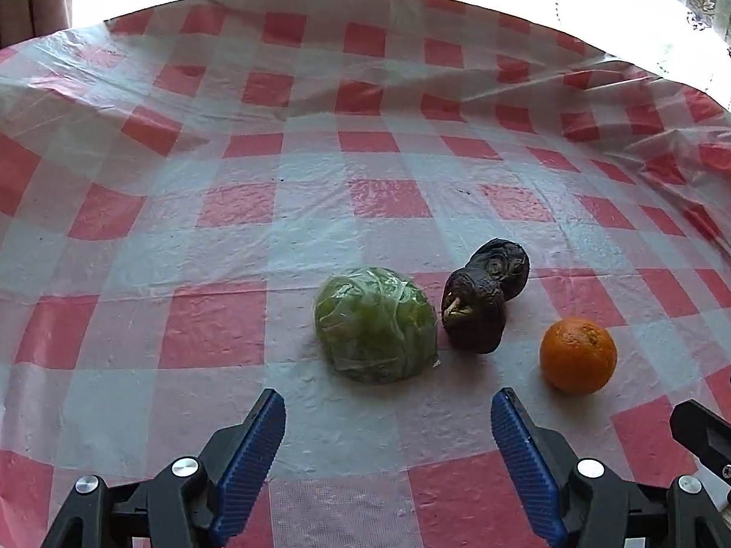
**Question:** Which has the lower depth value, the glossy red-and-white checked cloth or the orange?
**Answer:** orange

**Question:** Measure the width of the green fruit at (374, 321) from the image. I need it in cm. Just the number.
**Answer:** 5.5

